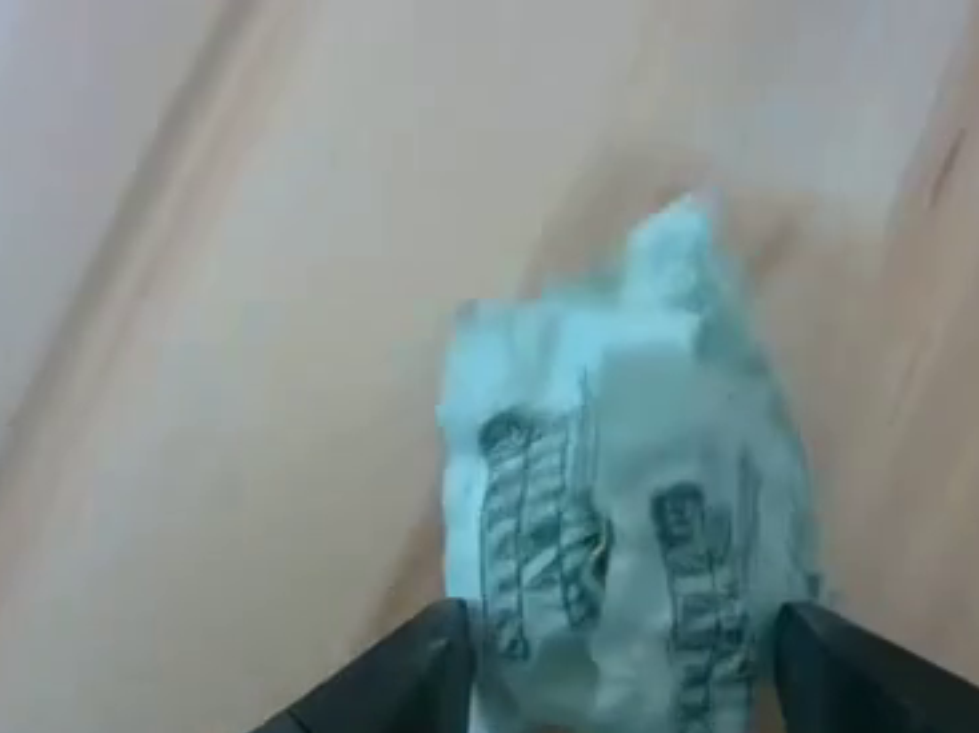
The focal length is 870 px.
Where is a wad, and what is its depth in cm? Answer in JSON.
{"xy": [486, 654], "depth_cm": 10.3}
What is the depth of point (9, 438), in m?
0.115
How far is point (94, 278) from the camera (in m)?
0.117
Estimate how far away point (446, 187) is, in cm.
11.9
